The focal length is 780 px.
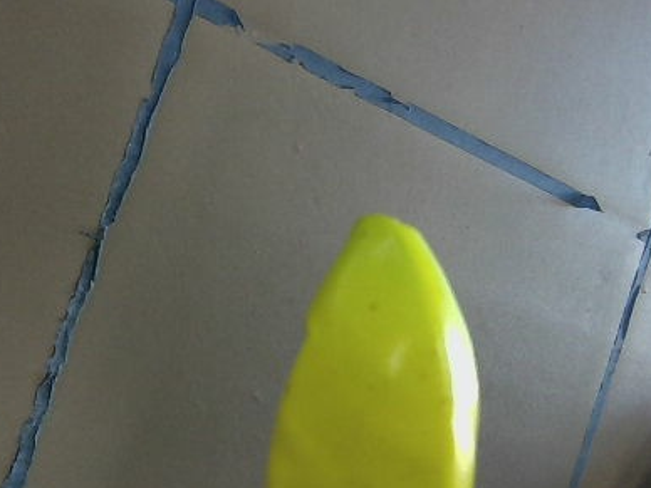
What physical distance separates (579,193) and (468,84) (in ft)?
0.417

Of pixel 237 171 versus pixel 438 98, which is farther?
pixel 438 98

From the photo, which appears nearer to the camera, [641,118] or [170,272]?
[170,272]

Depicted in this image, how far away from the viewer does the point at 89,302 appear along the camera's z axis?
0.329m

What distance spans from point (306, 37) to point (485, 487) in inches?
12.19

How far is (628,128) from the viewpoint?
1.751 feet

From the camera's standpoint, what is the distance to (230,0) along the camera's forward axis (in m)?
0.341

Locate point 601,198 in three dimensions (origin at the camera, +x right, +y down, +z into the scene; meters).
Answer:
(0.182, -0.031, 0.530)

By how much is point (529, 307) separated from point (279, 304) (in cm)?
19.1

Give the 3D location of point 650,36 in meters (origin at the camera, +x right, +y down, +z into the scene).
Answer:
(0.217, -0.140, 0.530)

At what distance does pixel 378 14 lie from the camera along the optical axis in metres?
0.391

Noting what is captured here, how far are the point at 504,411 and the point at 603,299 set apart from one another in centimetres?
11.1

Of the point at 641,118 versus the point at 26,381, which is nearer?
the point at 26,381

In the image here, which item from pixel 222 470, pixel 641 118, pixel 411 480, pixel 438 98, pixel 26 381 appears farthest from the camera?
pixel 641 118

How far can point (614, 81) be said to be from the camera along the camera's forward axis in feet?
1.693

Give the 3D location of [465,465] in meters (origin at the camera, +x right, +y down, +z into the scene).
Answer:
(0.024, 0.039, 0.142)

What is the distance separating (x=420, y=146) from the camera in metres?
0.425

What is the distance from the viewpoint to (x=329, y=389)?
14.0 centimetres

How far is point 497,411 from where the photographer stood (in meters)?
0.506

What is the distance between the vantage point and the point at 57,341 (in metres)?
0.324

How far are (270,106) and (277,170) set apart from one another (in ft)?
0.101

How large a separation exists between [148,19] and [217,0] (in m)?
0.034

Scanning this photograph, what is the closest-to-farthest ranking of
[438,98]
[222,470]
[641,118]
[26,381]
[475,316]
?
[26,381], [222,470], [438,98], [475,316], [641,118]
